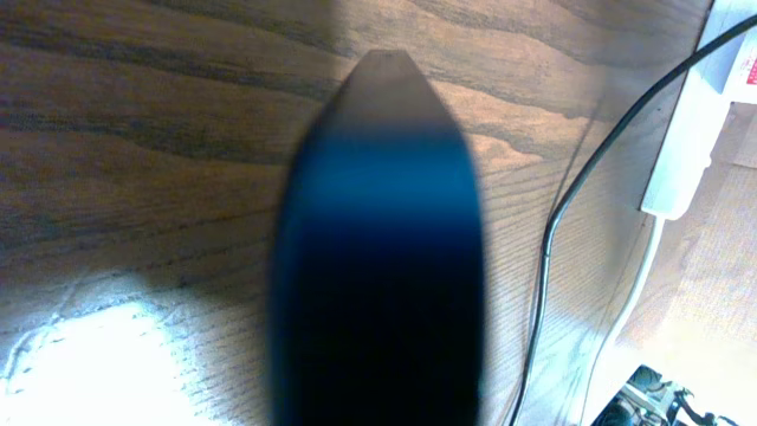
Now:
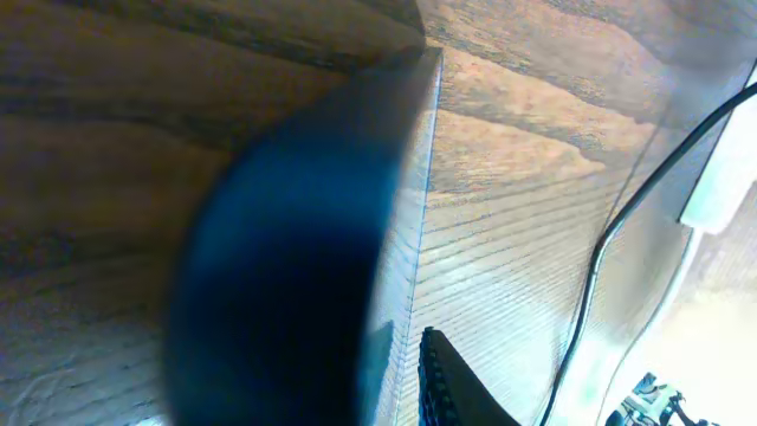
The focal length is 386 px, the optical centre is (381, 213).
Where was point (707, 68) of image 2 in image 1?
[636, 66]
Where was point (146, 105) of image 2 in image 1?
[103, 118]
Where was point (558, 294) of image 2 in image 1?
[514, 278]
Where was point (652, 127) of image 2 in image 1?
[585, 121]
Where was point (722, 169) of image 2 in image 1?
[673, 159]
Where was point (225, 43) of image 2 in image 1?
[161, 70]
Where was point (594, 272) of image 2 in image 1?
[546, 254]
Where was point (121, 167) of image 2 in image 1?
[86, 165]
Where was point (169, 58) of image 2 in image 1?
[119, 83]
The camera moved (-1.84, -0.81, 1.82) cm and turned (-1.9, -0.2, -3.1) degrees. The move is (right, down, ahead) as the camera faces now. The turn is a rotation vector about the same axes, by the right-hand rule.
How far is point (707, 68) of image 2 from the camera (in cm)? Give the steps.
Match in image 1: (636, 66)
Lens distortion: small
With the camera's turn undone = (636, 66) rotated by (1.9, 0.2, 3.1) degrees = (649, 65)
Shift in x = 649 - 707 = -58 px
Pixels from centre = 649 - 381 = 268 px
Depth = (focal length * move right - pixels from centre * move ahead) / shift = (386 * (-1.84) - 268 * 1.82) / (-58) = (-710.24 - 487.76) / (-58) = -1198 / (-58) = 20.7 cm
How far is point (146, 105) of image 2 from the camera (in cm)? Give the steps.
Match in image 1: (103, 118)
Lens distortion: small
With the camera's turn undone = (103, 118) rotated by (1.9, 0.2, 3.1) degrees = (108, 90)
Shift in x = 108 - 146 = -38 px
Pixels from centre = 108 - 381 = -273 px
Depth = (focal length * move right - pixels from centre * move ahead) / shift = (386 * (-1.84) - (-273) * 1.82) / (-38) = (-710.24 - (-496.86)) / (-38) = -213.38 / (-38) = 5.6 cm
